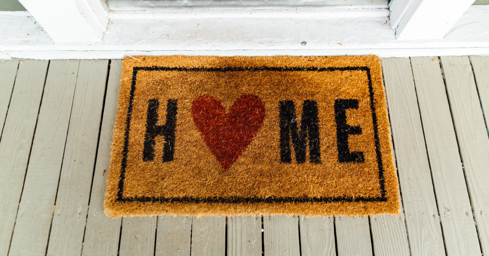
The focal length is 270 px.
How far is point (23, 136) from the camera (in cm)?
76.4
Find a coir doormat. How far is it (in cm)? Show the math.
Pixel: (251, 138)
Edge pixels: (114, 138), (388, 138)
Apparent size = 388 − 114 = 274 px
Real size ≈ 75.0 cm
Distance = focal length × real size ÷ apparent size = 270 × 75.0 ÷ 274 = 73.9 cm
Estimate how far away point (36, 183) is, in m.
0.74
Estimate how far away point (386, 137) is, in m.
0.74
